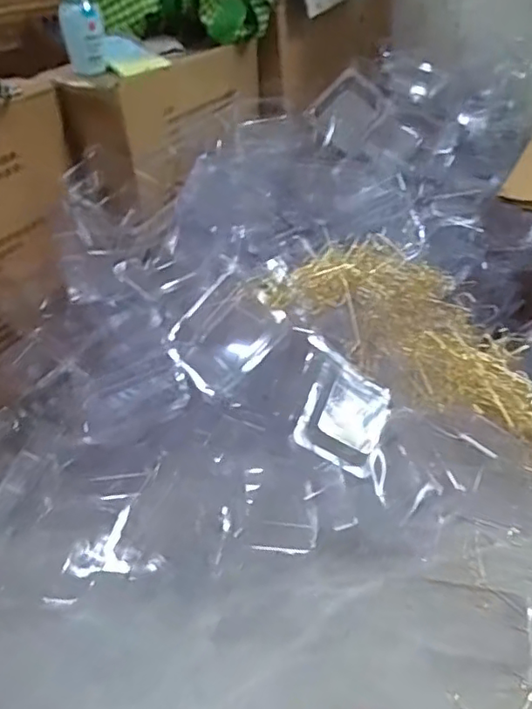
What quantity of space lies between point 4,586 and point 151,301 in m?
0.256

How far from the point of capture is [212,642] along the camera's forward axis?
1.342 feet

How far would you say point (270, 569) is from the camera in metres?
0.447

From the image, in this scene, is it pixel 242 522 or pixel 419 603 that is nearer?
pixel 419 603

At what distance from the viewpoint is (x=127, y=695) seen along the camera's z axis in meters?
0.388

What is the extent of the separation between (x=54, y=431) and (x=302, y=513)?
0.215 m

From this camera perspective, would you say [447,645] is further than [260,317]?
No

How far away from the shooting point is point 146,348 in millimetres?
547

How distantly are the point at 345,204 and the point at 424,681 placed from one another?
0.454 metres

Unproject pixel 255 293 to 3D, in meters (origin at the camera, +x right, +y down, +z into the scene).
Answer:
(-0.008, -0.050, 0.494)

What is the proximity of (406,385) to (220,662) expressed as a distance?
0.254 meters

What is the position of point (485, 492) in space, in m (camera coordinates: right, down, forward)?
(0.175, 0.110, 0.478)

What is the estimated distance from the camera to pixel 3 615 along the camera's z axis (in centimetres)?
43.8

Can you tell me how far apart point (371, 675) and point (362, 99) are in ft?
2.017

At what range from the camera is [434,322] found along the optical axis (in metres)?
0.508

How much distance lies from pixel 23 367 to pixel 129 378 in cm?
11.3

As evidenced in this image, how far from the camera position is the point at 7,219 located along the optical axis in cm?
56.9

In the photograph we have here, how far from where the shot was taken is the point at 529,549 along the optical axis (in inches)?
17.50

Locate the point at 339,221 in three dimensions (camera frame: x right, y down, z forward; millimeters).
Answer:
(78, -141, 631)

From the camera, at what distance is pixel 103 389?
522mm

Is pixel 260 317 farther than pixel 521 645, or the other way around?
pixel 260 317

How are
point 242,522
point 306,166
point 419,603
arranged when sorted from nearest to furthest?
point 419,603
point 242,522
point 306,166

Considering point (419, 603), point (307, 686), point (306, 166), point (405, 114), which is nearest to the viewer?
point (307, 686)
